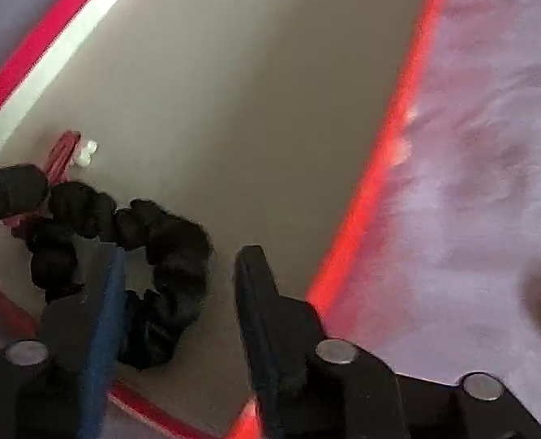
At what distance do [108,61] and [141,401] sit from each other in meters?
0.192

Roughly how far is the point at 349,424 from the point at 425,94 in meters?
0.156

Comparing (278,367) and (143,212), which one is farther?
(143,212)

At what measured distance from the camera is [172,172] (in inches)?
8.30

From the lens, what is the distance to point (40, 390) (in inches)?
2.93

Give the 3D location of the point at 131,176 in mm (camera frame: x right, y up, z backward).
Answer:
(-61, 18, -215)

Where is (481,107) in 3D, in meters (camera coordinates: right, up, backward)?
(0.087, 0.041, -0.186)

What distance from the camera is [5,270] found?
0.657ft

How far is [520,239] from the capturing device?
0.160 meters

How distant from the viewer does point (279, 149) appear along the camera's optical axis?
200 millimetres

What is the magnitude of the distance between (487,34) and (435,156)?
70 millimetres

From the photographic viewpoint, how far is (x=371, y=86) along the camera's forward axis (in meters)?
0.201

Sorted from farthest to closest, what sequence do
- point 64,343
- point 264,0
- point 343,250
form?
point 264,0 > point 343,250 > point 64,343

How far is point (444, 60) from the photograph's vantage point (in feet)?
0.655

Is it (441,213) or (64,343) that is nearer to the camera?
(64,343)

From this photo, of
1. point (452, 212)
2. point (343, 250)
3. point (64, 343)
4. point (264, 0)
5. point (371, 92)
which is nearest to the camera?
point (64, 343)

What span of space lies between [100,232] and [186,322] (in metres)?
0.052

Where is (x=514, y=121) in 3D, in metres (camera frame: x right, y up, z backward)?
(0.098, 0.034, -0.179)

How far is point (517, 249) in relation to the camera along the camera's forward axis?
6.22 inches

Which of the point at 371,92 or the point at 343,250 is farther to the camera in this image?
the point at 371,92

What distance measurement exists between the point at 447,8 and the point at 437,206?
0.104m

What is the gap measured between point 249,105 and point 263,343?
144mm

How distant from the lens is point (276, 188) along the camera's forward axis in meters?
0.191
